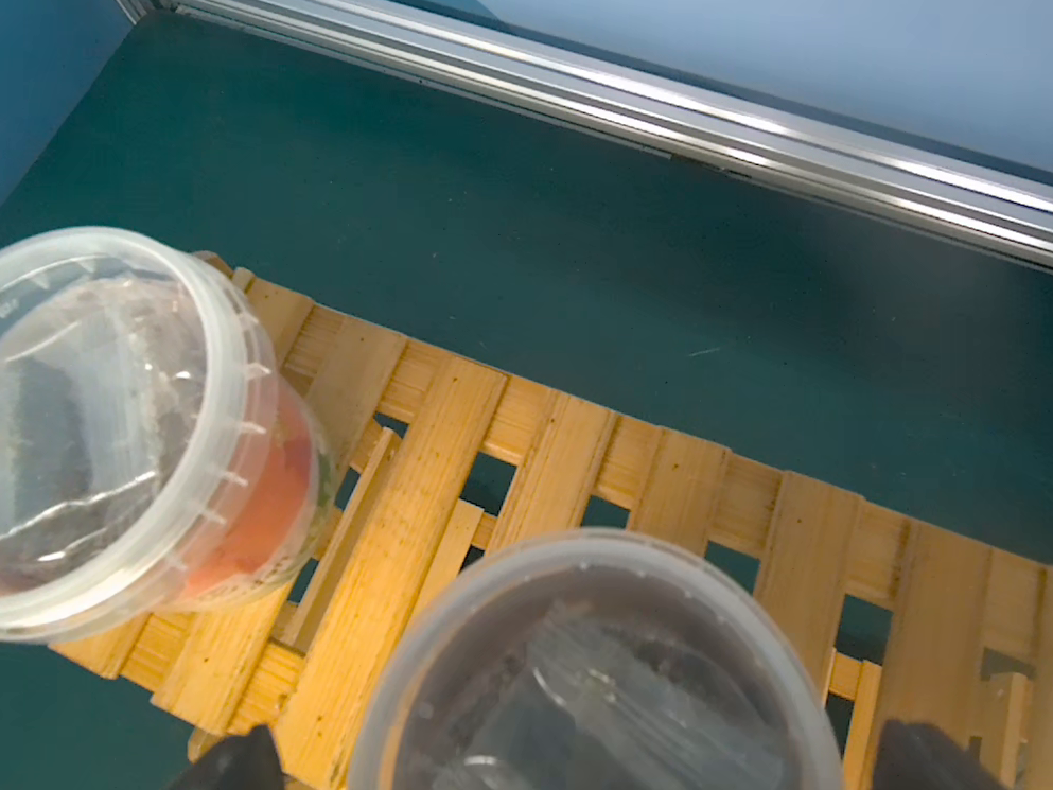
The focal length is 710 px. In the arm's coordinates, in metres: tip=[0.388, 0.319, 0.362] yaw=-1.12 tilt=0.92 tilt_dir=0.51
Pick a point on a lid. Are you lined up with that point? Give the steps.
Lid: pixel (60, 419)
Going straight down, the gripper lands at: (618, 751)
Offset right in the image ≈ -0.090 m
Offset up in the image ≈ 0.050 m
Image right, in the arm's axes = (cos(yaw), sin(yaw)) = (cos(-1.12), sin(-1.12)) = (0.436, -0.900)
Image up, in the arm's axes = (-sin(yaw), cos(yaw)) = (0.900, 0.436)
Move = offset right × image right + offset up × image up = -0.090 × (0.436, -0.900) + 0.050 × (0.900, 0.436) = (0.006, 0.103) m
New position = tip + move = (0.388, 0.319) + (0.006, 0.103) = (0.394, 0.422) m
Distance to move = √(0.006² + 0.103²) = 0.103 m
Lined up (within 0.02 m)? 0.103 ≥ 0.02, so no
